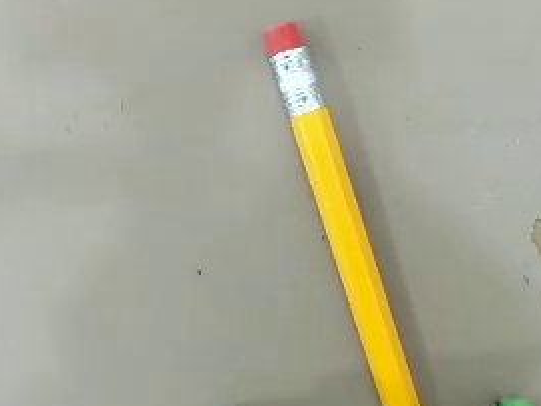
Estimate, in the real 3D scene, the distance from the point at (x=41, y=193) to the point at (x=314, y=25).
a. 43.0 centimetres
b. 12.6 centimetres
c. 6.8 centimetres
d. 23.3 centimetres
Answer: c
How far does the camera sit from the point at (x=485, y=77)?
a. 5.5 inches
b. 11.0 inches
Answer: a
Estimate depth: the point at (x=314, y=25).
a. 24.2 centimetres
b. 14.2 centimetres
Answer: b
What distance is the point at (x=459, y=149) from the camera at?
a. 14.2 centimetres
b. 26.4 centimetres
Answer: a
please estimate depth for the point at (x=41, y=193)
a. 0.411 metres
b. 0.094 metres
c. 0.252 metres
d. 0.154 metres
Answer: d
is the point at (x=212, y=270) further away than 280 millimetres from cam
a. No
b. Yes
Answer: a
